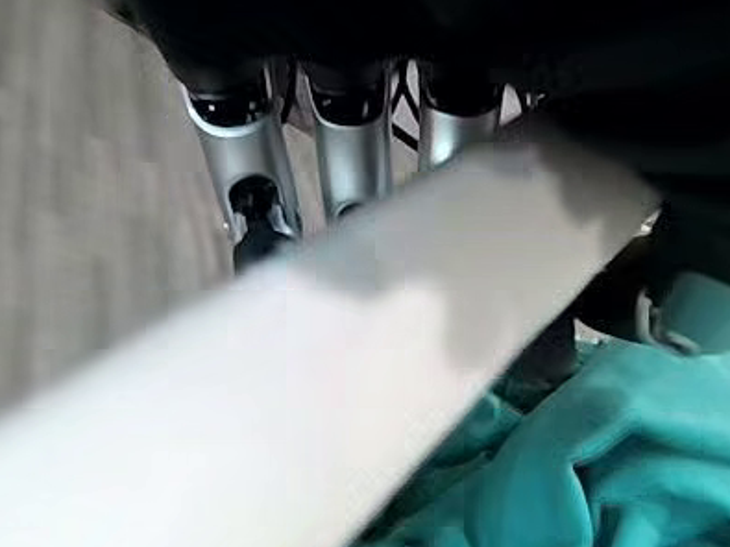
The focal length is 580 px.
**Question:** What distance separates the surface at <215, 141> from the camera? Roughly is fine. Reply in plain English.
**Answer:** Maybe 12 cm.

**Question:** What's the camera depth reading for the surface at <363, 437>? Roughly is fine. Reply in plain English.
**Answer:** 6 cm from the camera.

**Question:** Say the depth of the surface at <387, 366>. Roughly is fine. Reply in plain English.
**Answer:** Estimated at 6 cm.

**Question:** Report the point-to-point distance between the surface at <363, 437> and the surface at <215, 141>. Roughly is fine. Reply in plain English.
**Answer:** Around 8 cm.

**Question:** In this picture, how far from the camera is the surface at <407, 451>? Roughly is fine. Reply in plain English.
**Answer:** I'd say 7 cm.

**Question:** Looking at this photo, what's the depth of the surface at <424, 287>? Roughly is fine. Reply in plain English.
**Answer:** Close to 7 cm.

**Question:** Depth estimate for the surface at <401, 226>, please. Roughly is fine. Reply in plain English.
**Answer:** Roughly 7 cm.

